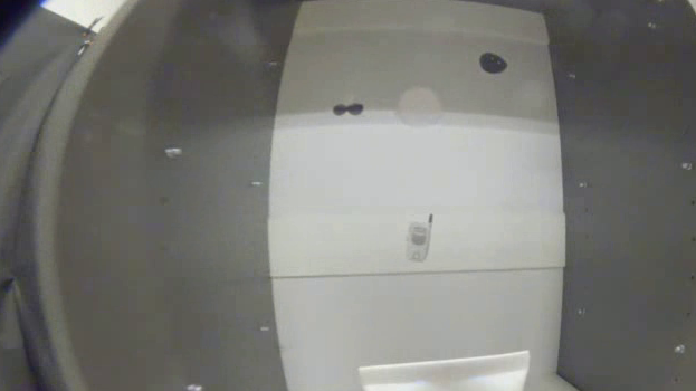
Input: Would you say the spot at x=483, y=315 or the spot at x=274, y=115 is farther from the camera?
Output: The spot at x=274, y=115.
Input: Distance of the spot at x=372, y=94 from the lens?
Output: 384 millimetres.
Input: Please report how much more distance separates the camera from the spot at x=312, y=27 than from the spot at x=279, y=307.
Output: 68 millimetres.
